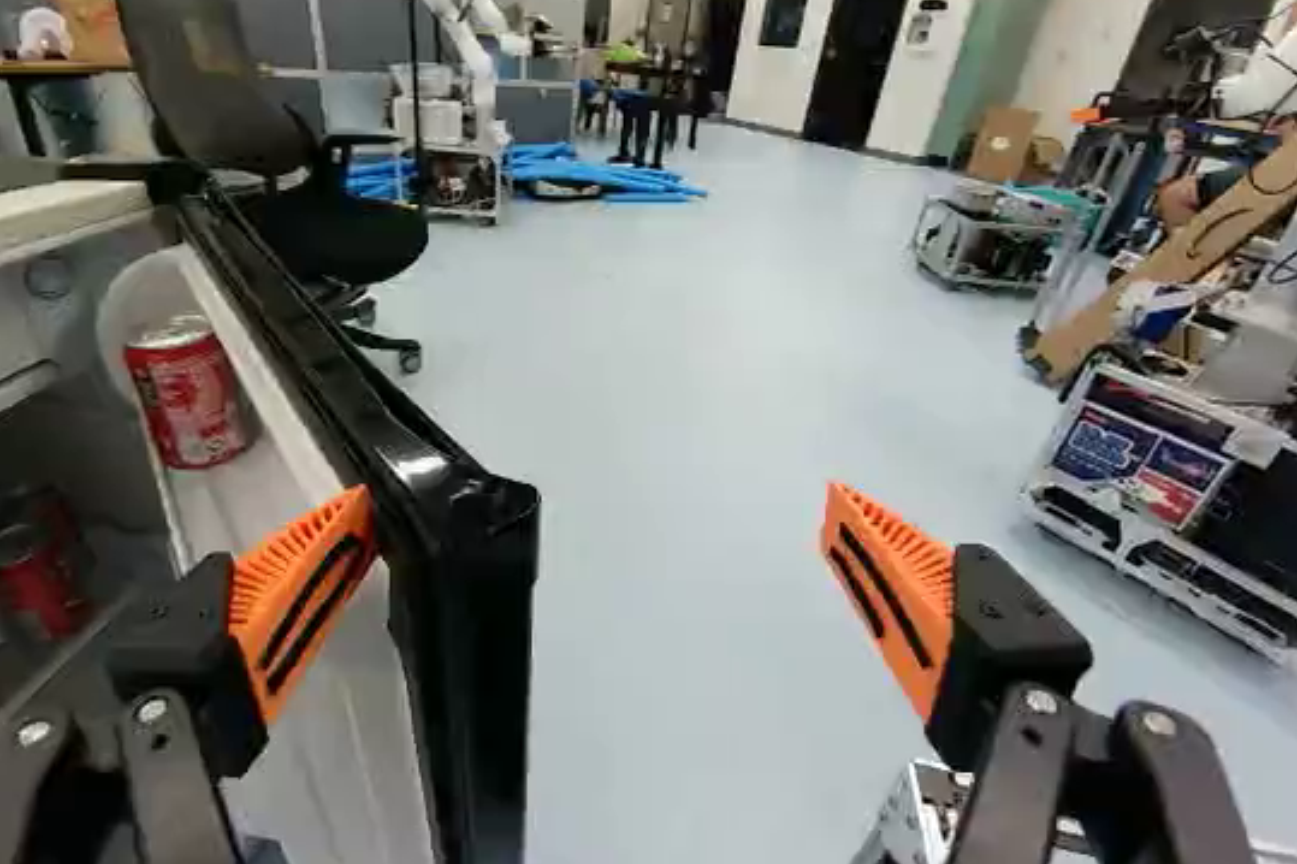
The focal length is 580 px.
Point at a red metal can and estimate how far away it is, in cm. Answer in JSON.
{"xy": [32, 583], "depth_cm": 49.1}
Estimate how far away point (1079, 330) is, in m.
1.961
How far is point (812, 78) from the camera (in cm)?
721.3
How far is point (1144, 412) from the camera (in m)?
1.156
